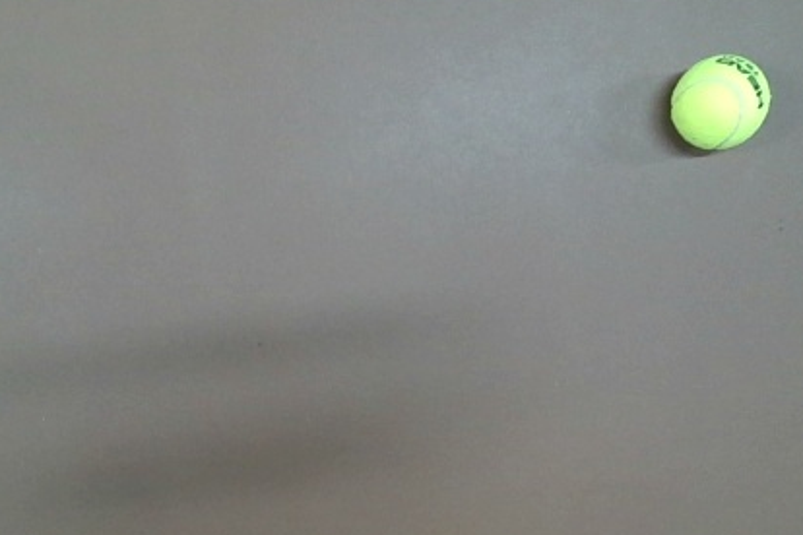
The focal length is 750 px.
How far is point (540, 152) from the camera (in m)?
0.591
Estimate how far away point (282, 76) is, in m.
0.588
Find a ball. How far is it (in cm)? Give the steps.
Position in the image: (722, 95)
Endpoints: (721, 55), (721, 148)
Size in pixels = 148 - 55 = 93 px
True size ≈ 6.5 cm
Depth = focal length · true size / size in pixels = 750 · 6.5 / 93 = 52.4 cm
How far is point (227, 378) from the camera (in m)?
0.639
